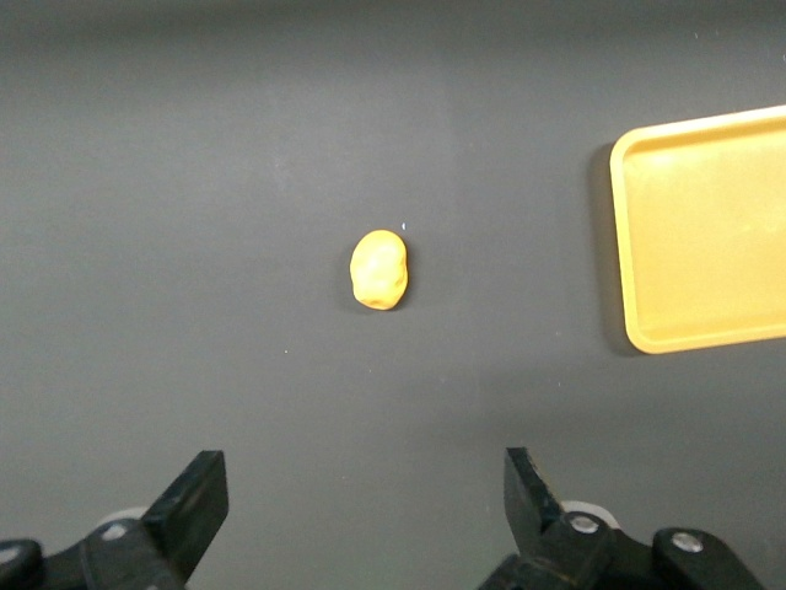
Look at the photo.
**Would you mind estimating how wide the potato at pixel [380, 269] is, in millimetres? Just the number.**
69

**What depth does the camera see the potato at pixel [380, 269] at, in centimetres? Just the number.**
54.3

